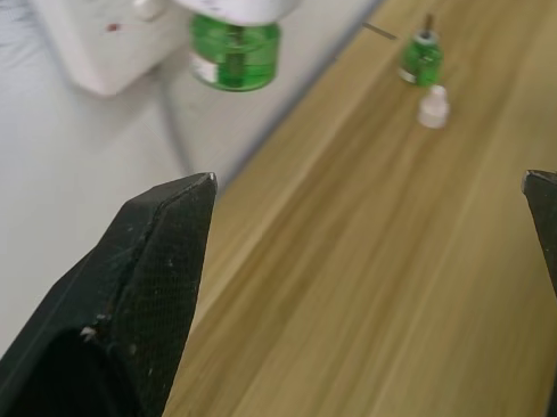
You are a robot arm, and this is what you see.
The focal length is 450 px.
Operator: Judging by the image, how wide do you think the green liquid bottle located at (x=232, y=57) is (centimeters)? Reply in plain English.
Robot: From the image, the width of the green liquid bottle located at (x=232, y=57) is estimated at 3.9 cm.
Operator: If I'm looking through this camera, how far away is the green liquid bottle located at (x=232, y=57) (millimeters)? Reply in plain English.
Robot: Relative to the camera, the green liquid bottle located at (x=232, y=57) sits at a depth of 200 mm.
